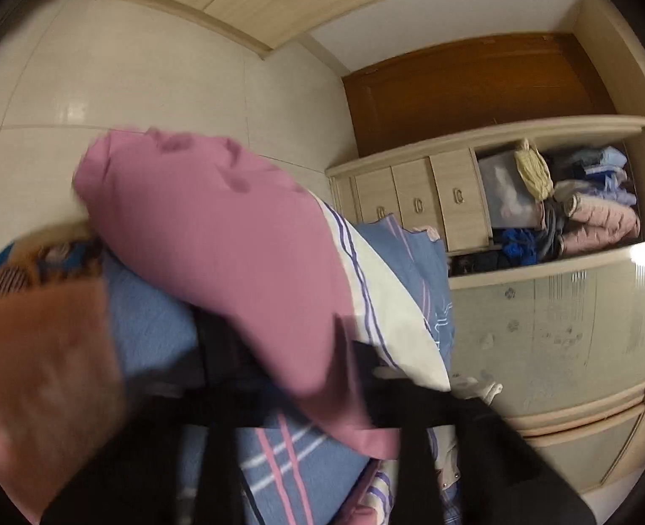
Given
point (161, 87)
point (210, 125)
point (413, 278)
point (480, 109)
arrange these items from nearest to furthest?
point (413, 278)
point (161, 87)
point (210, 125)
point (480, 109)

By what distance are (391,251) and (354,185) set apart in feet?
3.266

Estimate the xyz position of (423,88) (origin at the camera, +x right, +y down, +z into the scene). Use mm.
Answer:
(672, -1142, 1345)

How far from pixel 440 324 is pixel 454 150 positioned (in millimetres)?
813

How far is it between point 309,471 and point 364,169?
1.196 metres

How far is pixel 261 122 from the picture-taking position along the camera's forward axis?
2.929 ft

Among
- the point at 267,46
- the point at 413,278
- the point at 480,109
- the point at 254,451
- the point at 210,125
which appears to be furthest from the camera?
the point at 480,109

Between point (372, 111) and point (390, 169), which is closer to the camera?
point (390, 169)

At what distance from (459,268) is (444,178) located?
0.398 m

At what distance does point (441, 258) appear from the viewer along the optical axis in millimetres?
750

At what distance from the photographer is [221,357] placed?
85 mm

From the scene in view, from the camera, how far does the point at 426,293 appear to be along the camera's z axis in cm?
40.8

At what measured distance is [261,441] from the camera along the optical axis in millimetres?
98

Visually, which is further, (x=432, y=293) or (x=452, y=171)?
(x=452, y=171)

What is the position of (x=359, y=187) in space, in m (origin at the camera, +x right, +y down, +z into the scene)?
(0.184, -0.369, 1.232)

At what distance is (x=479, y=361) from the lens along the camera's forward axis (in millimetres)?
955

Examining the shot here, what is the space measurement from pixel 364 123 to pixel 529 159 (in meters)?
1.126

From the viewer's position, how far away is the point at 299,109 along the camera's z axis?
3.702ft

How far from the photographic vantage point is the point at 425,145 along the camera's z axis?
0.962 m

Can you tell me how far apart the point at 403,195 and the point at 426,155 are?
216 millimetres

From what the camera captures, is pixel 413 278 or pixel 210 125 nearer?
pixel 413 278

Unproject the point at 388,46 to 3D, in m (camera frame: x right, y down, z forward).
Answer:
(0.471, -1.509, 1.313)

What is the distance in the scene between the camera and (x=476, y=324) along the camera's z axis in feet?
3.123
